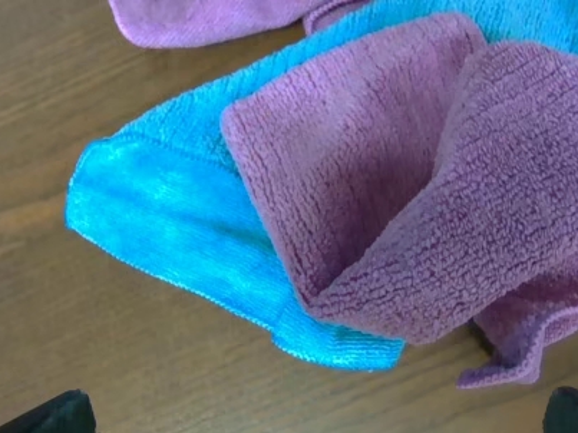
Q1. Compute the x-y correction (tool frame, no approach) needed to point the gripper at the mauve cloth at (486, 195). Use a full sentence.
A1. To line the gripper up with the mauve cloth at (486, 195), it should move 5.4 cm to the right and 2.8 cm up.

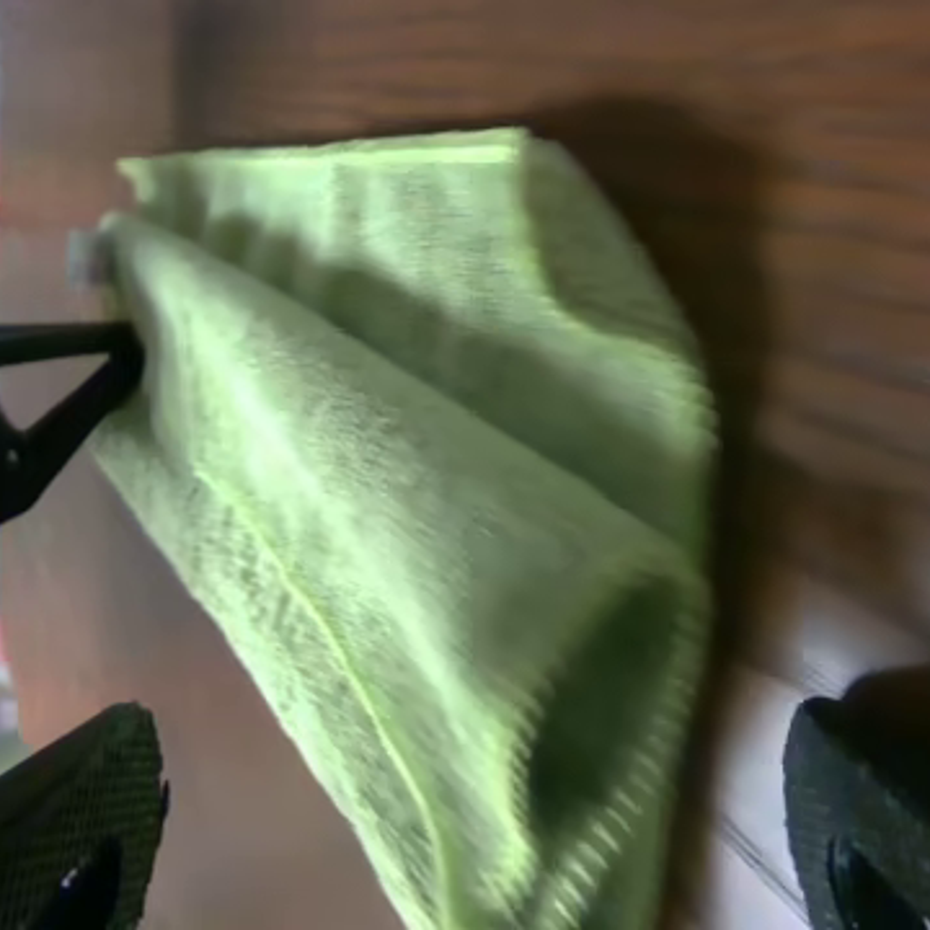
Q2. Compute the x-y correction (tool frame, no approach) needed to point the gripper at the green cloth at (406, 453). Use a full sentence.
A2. To line the gripper up with the green cloth, it should move 0.9 cm to the left and 2.2 cm up.

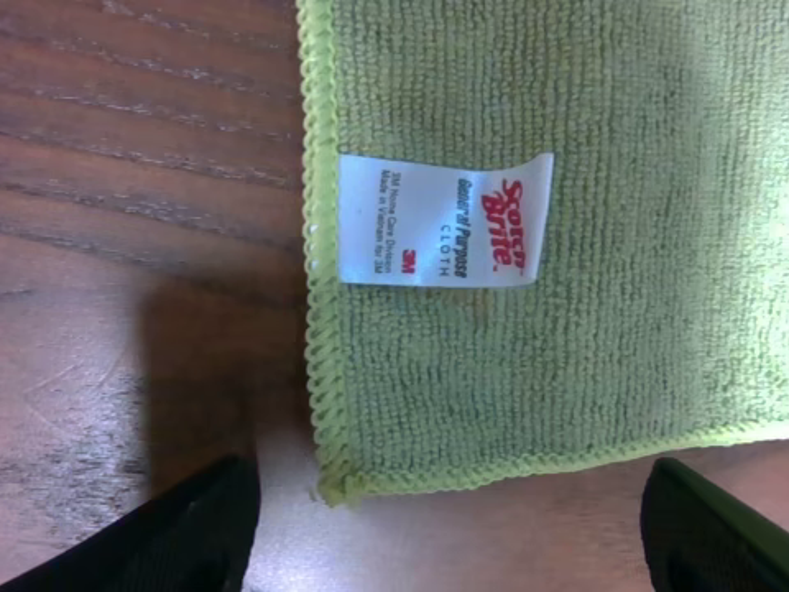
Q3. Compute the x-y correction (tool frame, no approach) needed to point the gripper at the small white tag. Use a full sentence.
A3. To line the gripper up with the small white tag, it should move 0.0 cm to the right and 4.3 cm up.

